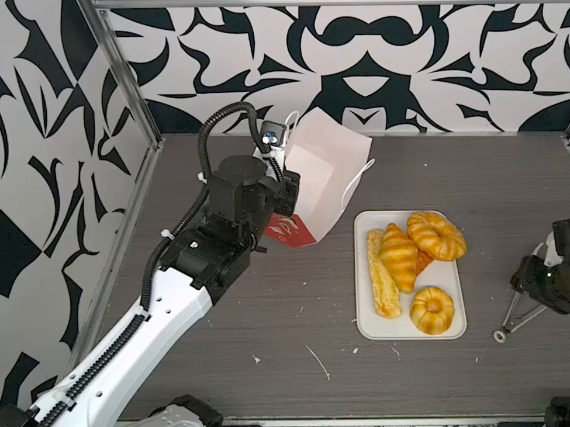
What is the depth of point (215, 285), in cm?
51.0
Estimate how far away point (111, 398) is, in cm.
41.5
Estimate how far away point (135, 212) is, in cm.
111.2
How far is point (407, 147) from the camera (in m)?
1.225
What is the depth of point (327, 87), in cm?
115.7
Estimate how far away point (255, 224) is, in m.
0.576
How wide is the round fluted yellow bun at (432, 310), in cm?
8.7
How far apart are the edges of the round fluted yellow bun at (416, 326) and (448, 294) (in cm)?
9.1
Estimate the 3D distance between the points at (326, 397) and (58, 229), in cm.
61.5
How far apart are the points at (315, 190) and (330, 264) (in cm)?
16.8
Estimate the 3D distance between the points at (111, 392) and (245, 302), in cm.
51.6
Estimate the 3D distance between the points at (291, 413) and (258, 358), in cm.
11.8
